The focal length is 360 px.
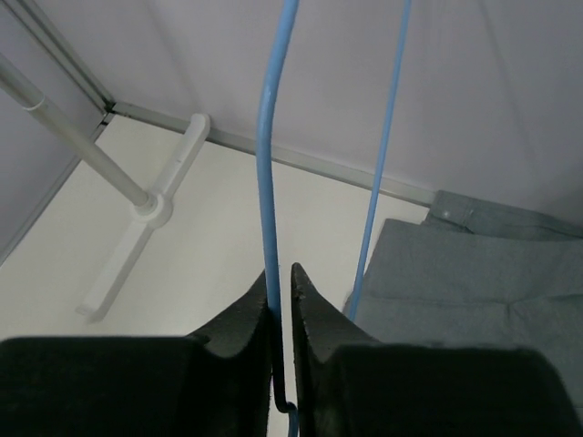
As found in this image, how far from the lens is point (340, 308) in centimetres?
46.7

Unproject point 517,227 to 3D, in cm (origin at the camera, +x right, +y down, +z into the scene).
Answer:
(30.3, 0.7, 47.4)

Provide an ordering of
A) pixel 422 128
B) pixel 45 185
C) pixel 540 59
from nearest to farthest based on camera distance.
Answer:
pixel 540 59 < pixel 422 128 < pixel 45 185

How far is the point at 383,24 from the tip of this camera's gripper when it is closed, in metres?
0.286

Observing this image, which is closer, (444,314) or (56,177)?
(444,314)

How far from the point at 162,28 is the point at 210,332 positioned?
0.491 metres

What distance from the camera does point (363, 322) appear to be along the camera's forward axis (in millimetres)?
450

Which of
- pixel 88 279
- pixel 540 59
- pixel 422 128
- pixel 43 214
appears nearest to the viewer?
pixel 540 59

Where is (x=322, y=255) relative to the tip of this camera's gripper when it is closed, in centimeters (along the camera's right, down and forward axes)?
(4.8, 2.7, 35.3)

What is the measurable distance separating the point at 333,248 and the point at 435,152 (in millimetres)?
185

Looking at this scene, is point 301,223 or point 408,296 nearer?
point 408,296

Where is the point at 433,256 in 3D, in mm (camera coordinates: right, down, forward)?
(188, 46, 473)

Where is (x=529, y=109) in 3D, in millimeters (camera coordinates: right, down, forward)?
(234, -110, 346)

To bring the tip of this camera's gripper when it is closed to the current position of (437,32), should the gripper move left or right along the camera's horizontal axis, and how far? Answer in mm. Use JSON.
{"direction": "right", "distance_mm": 134}

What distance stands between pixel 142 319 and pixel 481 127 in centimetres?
49.4

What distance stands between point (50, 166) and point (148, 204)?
27.3 cm

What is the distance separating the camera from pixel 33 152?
614 mm

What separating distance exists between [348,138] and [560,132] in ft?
0.807

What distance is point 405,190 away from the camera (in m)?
0.532

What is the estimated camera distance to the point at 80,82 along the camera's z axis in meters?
0.643

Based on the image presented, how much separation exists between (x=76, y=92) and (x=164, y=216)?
323 mm

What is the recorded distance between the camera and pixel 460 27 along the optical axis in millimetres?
303

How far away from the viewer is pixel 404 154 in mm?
488

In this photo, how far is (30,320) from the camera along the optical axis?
0.517m

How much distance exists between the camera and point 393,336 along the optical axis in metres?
0.437

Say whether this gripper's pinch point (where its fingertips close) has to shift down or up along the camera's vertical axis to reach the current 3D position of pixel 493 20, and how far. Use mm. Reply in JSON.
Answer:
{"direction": "up", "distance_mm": 184}

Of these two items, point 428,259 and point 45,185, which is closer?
point 428,259
